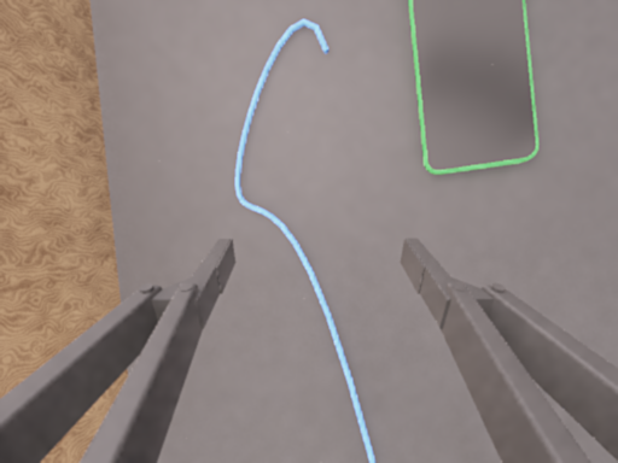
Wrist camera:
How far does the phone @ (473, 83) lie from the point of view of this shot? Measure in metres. That's 0.203 m.
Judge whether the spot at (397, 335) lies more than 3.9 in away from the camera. yes
